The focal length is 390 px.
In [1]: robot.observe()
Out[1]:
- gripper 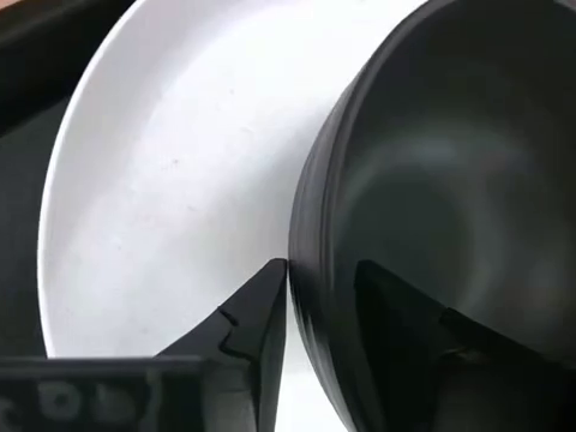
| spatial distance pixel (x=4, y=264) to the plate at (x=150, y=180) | 0.051m |
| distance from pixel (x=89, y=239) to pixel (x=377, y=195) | 0.096m |
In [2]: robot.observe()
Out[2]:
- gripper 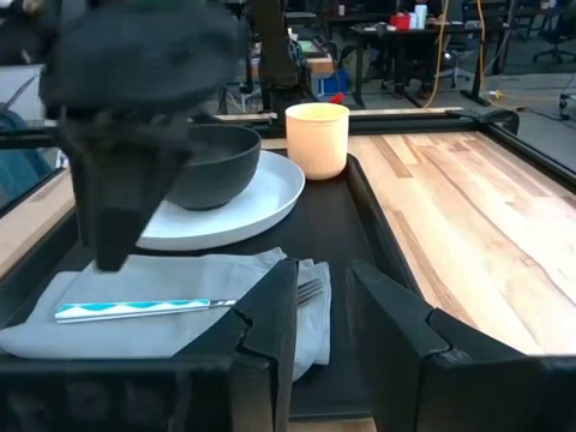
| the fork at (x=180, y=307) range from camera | 0.311m |
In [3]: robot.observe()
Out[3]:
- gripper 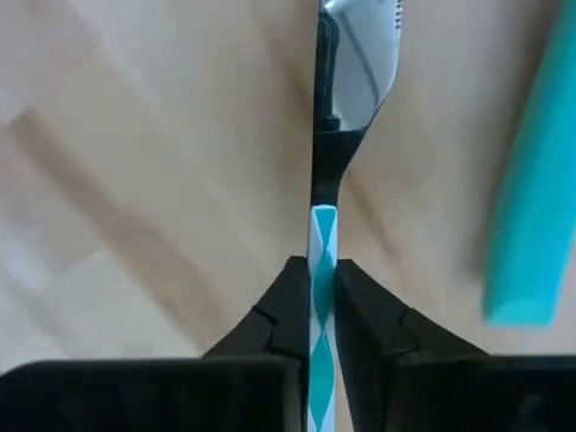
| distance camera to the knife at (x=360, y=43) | 0.083m |
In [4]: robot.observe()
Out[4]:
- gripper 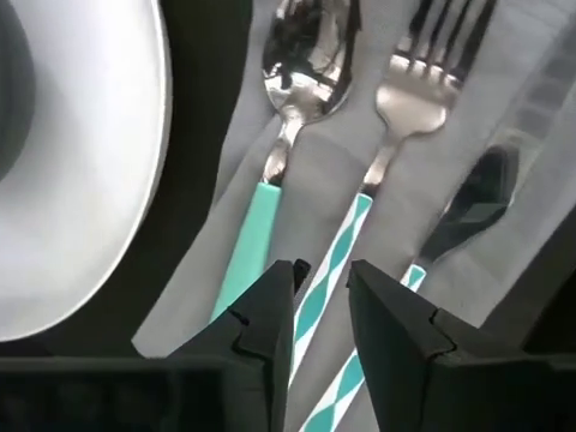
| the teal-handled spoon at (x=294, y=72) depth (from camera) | 0.159m |
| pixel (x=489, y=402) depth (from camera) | 0.044m |
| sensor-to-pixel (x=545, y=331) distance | 0.153m |
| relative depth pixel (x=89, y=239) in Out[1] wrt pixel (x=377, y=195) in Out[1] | -0.032m |
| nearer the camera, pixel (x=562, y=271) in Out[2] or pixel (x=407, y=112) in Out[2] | pixel (x=562, y=271) in Out[2] |
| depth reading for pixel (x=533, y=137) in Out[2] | 3.060m |
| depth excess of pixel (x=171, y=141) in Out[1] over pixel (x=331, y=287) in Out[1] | 0.048m |
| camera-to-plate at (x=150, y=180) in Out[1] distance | 0.127m |
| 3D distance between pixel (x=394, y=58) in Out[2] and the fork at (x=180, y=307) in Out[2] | 3.942m |
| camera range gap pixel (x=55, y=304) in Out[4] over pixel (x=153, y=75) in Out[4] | 0.027m |
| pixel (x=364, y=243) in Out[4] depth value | 0.163m |
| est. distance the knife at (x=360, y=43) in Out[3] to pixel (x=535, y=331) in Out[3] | 0.106m |
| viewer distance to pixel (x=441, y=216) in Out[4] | 0.155m |
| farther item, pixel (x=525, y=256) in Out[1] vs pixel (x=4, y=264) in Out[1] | pixel (x=525, y=256) in Out[1] |
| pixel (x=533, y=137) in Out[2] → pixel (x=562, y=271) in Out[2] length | 3.262m |
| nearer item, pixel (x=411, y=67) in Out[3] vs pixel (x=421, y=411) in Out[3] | pixel (x=421, y=411) in Out[3] |
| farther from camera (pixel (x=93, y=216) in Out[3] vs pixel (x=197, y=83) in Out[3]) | pixel (x=93, y=216) in Out[3] |
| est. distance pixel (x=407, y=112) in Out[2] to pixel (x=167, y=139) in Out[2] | 0.714m |
